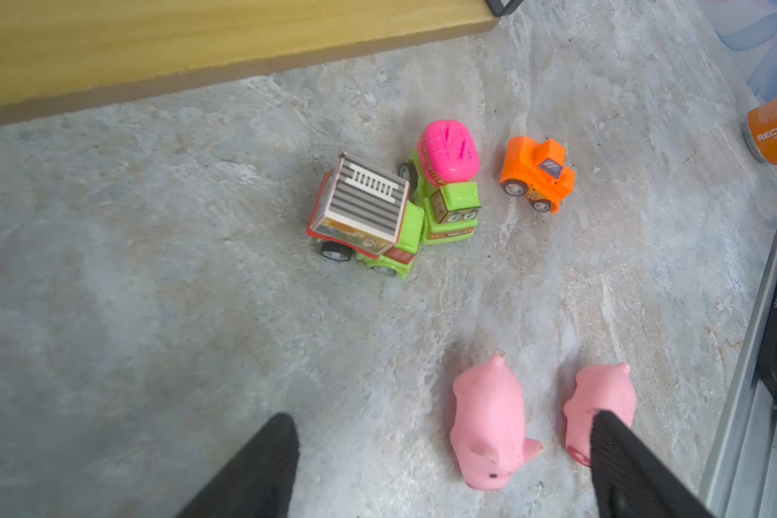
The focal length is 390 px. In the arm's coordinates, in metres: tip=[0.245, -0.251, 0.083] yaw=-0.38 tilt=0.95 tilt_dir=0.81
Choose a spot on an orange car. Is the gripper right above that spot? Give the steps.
Orange car: at (536, 174)
Spot straight below the gripper: (351, 413)
Offset right in the picture ≈ 0.090 m
Offset up in the picture ≈ 0.111 m
Picture right, in the arm's axes = (cos(yaw), sin(yaw)) = (cos(-0.38), sin(-0.38)) = (0.929, -0.371)
Picture up, in the arm's axes = (-sin(yaw), cos(yaw)) = (0.371, 0.929)
Move = offset right · picture right + offset up · picture up = 0.090 · (0.929, -0.371) + 0.111 · (0.371, 0.929) = (0.125, 0.070) m
Target = tip + move = (0.245, -0.251) + (0.125, 0.070) = (0.370, -0.181) m
Length of the move = √(0.125² + 0.070²) = 0.143 m
Lined up (within 0.02 m)? 0.143 ≥ 0.02, so no
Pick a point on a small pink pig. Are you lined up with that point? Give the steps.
Small pink pig: at (494, 447)
Spot straight below the gripper: (351, 413)
Offset right in the picture ≈ 0.051 m
Offset up in the picture ≈ -0.012 m
Picture right, in the arm's axes = (cos(yaw), sin(yaw)) = (cos(-0.38), sin(-0.38)) = (0.929, -0.371)
Picture up, in the arm's axes = (-sin(yaw), cos(yaw)) = (0.371, 0.929)
Move = offset right · picture right + offset up · picture up = 0.051 · (0.929, -0.371) + (-0.012) · (0.371, 0.929) = (0.043, -0.030) m
Target = tip + move = (0.245, -0.251) + (0.043, -0.030) = (0.288, -0.281) m
Length of the move = √(0.043² + (-0.030)²) = 0.052 m
Lined up (within 0.02 m)? 0.052 ≥ 0.02, so no
